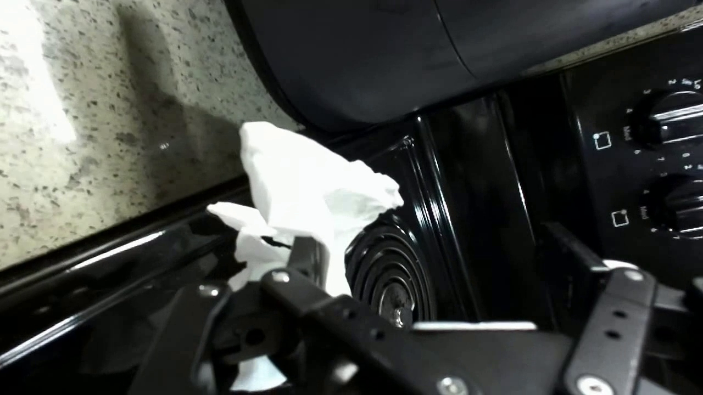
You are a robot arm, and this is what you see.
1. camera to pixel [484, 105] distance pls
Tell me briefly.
Pixel [484, 105] has a depth from the camera of 40.3 centimeters.
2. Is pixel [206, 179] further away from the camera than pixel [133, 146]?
yep
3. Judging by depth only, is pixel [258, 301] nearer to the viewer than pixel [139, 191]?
yep
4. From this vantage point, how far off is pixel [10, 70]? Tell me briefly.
Pixel [10, 70] lies at roughly 18.9 centimeters from the camera.
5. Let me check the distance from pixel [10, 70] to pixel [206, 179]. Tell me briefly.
Measured in 3D, the distance from pixel [10, 70] to pixel [206, 179] is 11.1 centimeters.
